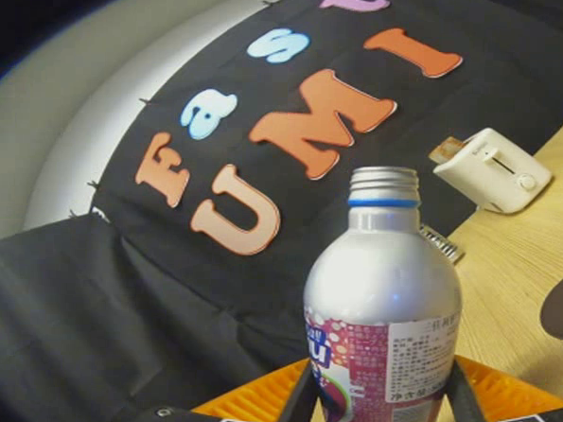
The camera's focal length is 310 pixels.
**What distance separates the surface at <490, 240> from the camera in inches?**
17.8

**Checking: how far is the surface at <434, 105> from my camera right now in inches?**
30.8

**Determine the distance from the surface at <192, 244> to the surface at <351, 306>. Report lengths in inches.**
46.9

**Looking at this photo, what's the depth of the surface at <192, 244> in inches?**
48.0

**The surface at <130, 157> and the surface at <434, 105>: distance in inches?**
47.1

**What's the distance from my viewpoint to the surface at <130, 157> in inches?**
48.9

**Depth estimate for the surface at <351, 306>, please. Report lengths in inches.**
3.8

